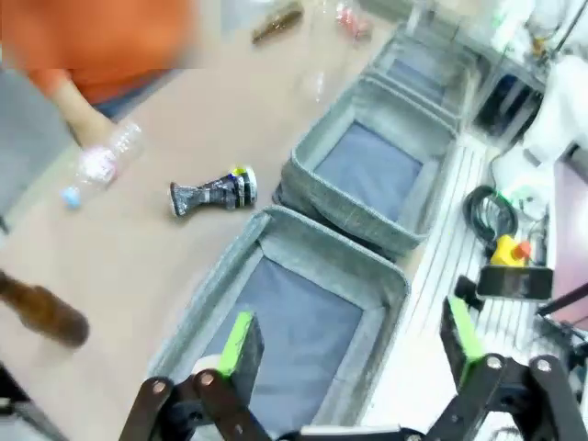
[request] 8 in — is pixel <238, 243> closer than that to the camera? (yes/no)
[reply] no
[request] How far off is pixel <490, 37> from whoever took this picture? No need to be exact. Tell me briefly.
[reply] 55 in from the camera.
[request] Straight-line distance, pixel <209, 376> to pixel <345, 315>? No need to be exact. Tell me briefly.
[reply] About 14 in apart.
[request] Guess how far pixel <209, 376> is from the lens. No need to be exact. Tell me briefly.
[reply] 4 in, roughly.
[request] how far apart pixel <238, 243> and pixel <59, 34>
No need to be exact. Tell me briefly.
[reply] Roughly 20 in.
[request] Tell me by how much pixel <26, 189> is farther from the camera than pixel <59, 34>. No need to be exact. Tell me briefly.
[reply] Roughly 37 in.
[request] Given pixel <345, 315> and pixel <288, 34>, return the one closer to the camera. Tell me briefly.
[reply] Looks like pixel <345, 315>.
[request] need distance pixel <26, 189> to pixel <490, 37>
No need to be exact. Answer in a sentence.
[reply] That's roughly 104 in.
